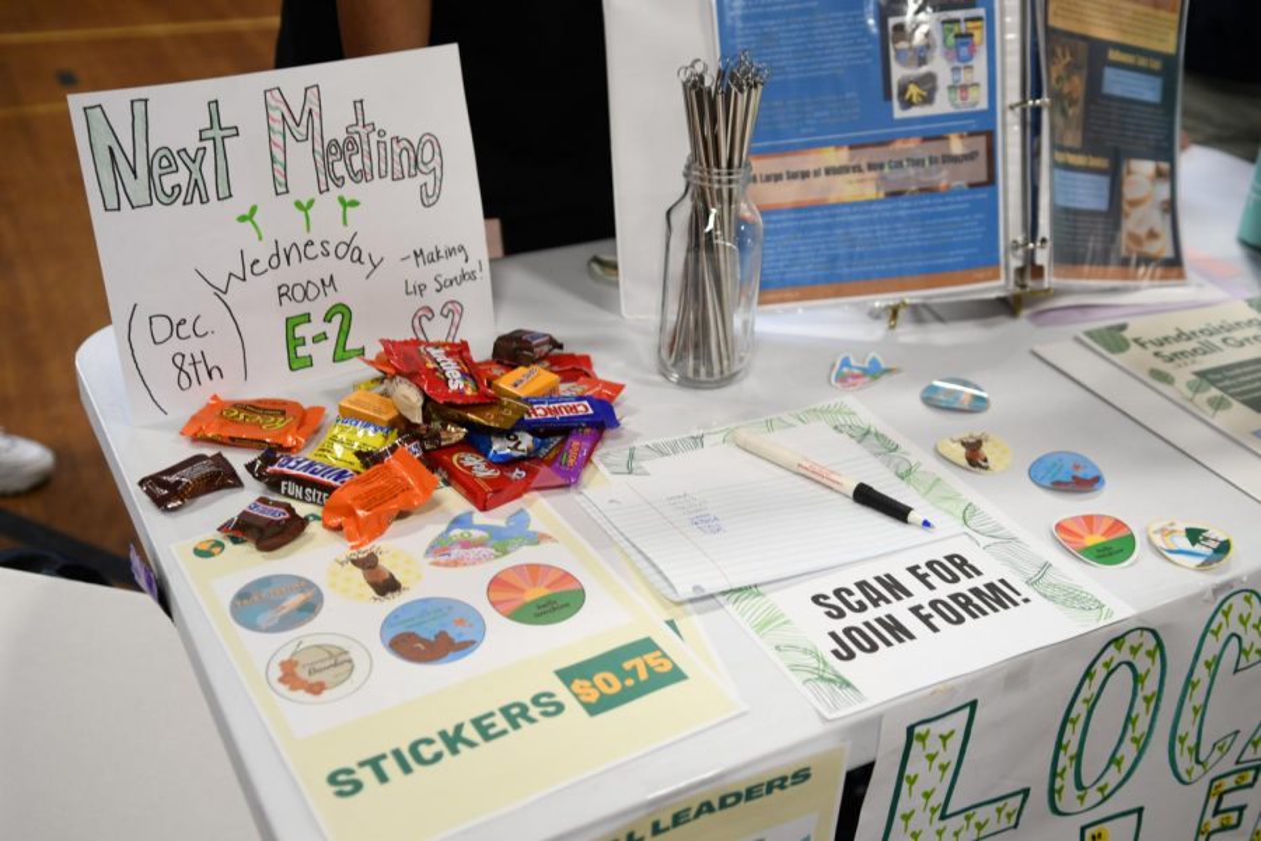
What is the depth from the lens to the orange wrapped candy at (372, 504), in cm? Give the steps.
Edges: (328, 529), (420, 459)
Actual span parallel to the image plane ≈ 8.8 cm
Apparent span = sqrt((420 - 328)^2 + (529 - 459)^2) = 116 px
Focal length ≈ 1150 px
Depth = focal length * actual span / apparent span = 1150 * 8.8 / 116 = 87.2 cm
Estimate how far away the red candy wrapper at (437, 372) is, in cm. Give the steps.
Edges: (382, 340), (494, 399)
Actual span parallel to the image plane ≈ 10.6 cm
Apparent span = sqrt((494 - 382)^2 + (399 - 340)^2) = 127 px
Depth = focal length * actual span / apparent span = 1150 * 10.6 / 127 = 96.0 cm
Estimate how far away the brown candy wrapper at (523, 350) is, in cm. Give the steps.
Edges: (491, 357), (563, 345)
Actual span parallel to the image plane ≈ 6.8 cm
Apparent span = sqrt((563 - 491)^2 + (357 - 345)^2) = 73 px
Depth = focal length * actual span / apparent span = 1150 * 6.8 / 73 = 107.1 cm
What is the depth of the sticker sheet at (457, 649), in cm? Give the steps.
Edges: (324, 836), (719, 676)
Actual span parallel to the image plane ≈ 27.9 cm
Apparent span = sqrt((719 - 324)^2 + (836 - 676)^2) = 426 px
Depth = focal length * actual span / apparent span = 1150 * 27.9 / 426 = 75.3 cm
